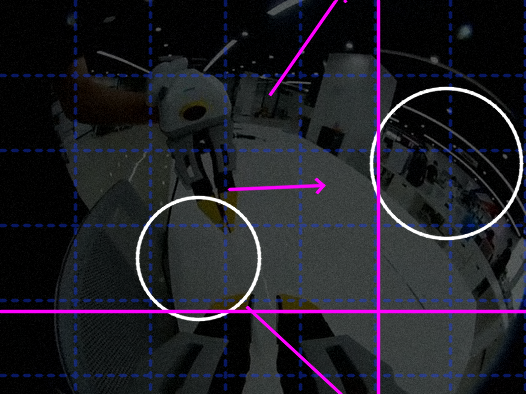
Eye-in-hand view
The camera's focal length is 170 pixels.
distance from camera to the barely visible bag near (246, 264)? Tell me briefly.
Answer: Its depth is about 34.0 cm.
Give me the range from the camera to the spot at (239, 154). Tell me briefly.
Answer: The depth is 82.5 cm.
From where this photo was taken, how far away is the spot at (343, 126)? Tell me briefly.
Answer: 230.5 cm.
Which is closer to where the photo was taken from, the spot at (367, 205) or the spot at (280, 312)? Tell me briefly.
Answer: The spot at (280, 312), I think.
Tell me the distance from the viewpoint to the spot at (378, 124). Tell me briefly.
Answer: That's 223.3 cm.
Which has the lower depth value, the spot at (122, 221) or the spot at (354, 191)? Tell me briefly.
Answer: That would be the spot at (122, 221).
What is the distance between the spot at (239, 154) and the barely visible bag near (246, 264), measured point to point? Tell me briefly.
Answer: 62.8 cm
